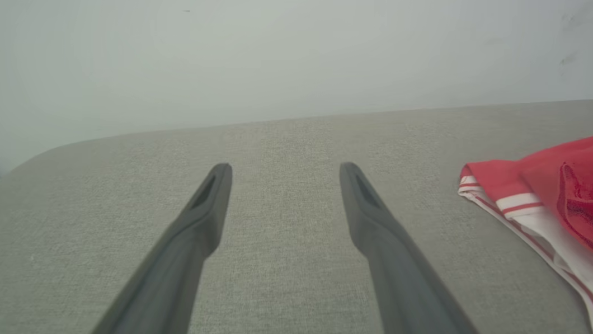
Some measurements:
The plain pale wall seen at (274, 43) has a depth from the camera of 55.9 cm.
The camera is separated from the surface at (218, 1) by 50.8 cm.
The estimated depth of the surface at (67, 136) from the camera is 65.0 cm.
